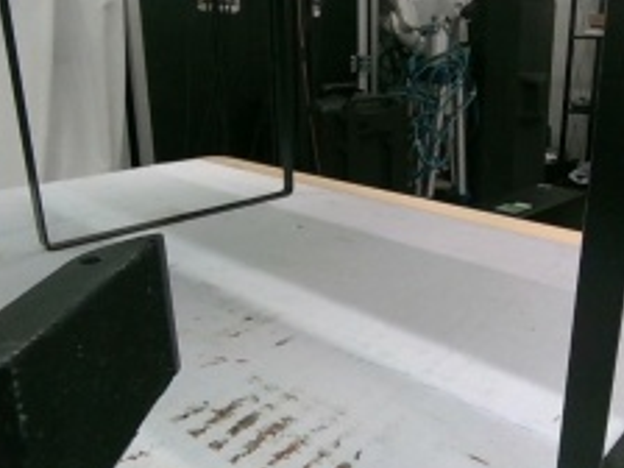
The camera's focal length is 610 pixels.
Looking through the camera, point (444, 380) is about 24 centimetres away.
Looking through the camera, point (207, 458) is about 21 centimetres away.
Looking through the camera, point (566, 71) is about 263 centimetres away.
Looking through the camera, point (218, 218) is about 48 centimetres away.
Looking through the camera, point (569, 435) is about 15 centimetres away.
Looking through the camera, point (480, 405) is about 22 centimetres away.
